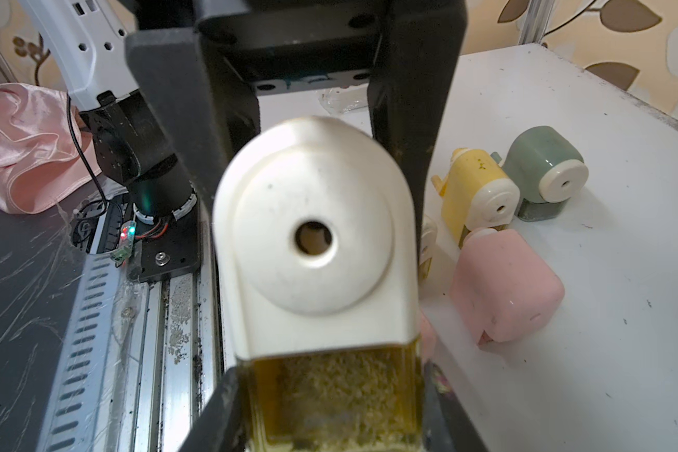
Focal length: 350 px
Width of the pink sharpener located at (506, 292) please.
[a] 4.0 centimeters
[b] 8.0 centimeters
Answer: b
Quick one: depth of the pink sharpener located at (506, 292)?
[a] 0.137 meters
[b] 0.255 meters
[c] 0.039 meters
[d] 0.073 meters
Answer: b
